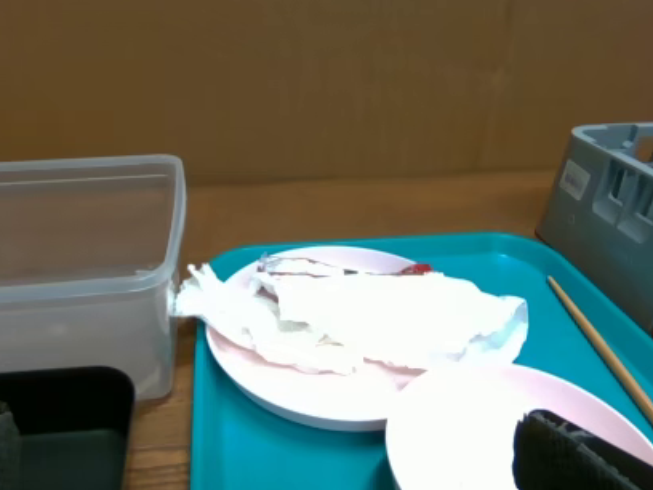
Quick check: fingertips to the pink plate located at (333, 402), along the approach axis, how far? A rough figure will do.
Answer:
16cm forward.
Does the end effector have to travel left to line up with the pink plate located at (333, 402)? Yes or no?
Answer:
no
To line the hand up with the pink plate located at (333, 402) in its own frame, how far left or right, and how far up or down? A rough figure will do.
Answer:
4cm right; 14cm down.
